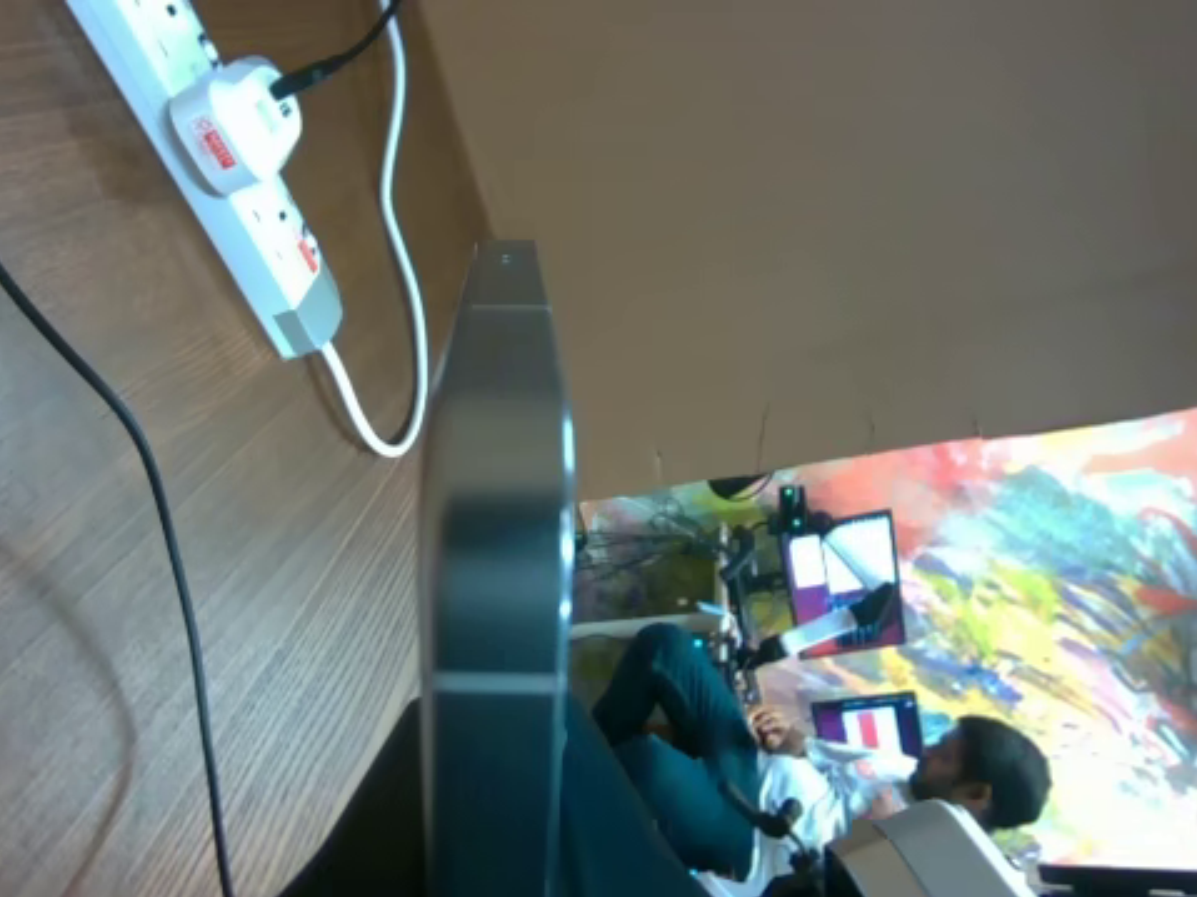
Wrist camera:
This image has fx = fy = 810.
What's the range from the camera to the socket at (x=151, y=41) in centimetres? No need to be exact. Don't use digits.

thirty-six centimetres

Quick check: width of the plug in centimetres? No need to be exact. Don't use digits.

five centimetres

What depth does the camera see the plug at in centimetres? No need to be exact. Don't use digits.

thirty-six centimetres

